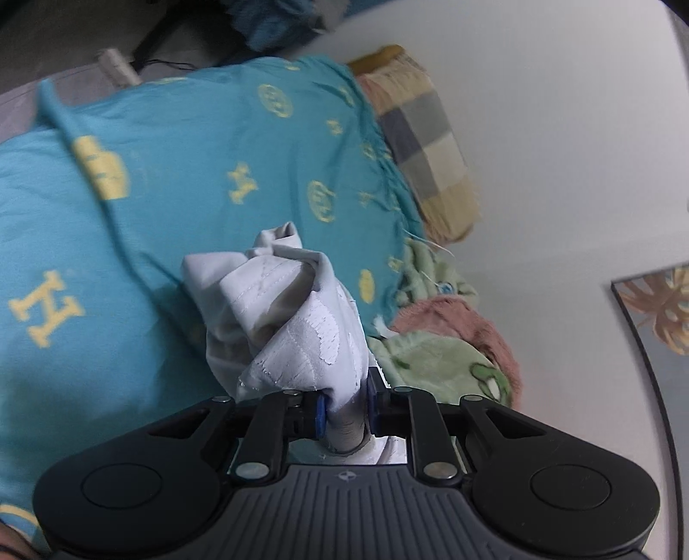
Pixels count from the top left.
**Report the depth value at the teal bedspread near [181, 163]. A rough figure will do.**
~0.28 metres.

**Based on this photo, what's the distance between the checked pillow near [426, 133] and the teal bedspread near [181, 163]? A rough figure will do.**
~0.90 metres.

**does the white wall near [560, 129] sit closer to the lens than the spot at pixel [188, 246] does
Reply YES or NO.**
NO.

**Does the spot at pixel [328, 249] appear deeper in the image than the checked pillow near [426, 133]? Reply YES or NO.**
NO.

